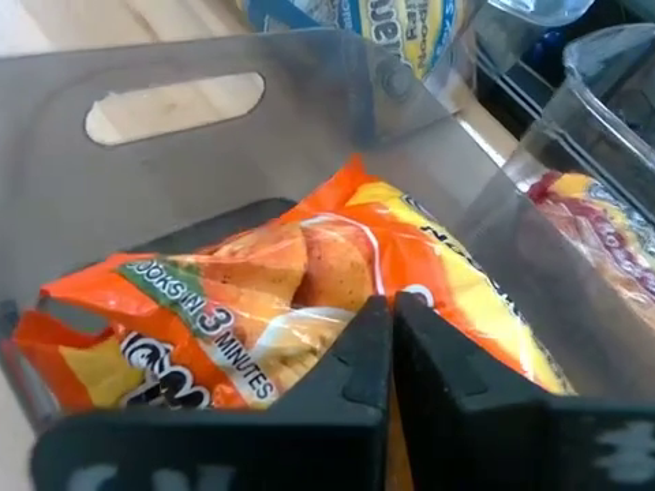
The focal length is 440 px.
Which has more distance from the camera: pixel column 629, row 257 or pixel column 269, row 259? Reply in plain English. Depth comparison of pixel column 269, row 259 and pixel column 629, row 257: the farther is pixel column 629, row 257.
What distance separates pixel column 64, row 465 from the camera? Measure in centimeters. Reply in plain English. Pixel column 64, row 465 sits 3.7 cm from the camera.
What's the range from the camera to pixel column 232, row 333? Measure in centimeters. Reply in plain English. Pixel column 232, row 333 lies at roughly 10.1 cm from the camera.
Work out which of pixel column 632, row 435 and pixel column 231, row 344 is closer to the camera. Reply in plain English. Weighing pixel column 632, row 435 against pixel column 231, row 344 for camera distance, the nearer is pixel column 632, row 435.
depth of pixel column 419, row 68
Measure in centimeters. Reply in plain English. Pixel column 419, row 68 sits 23.5 cm from the camera.
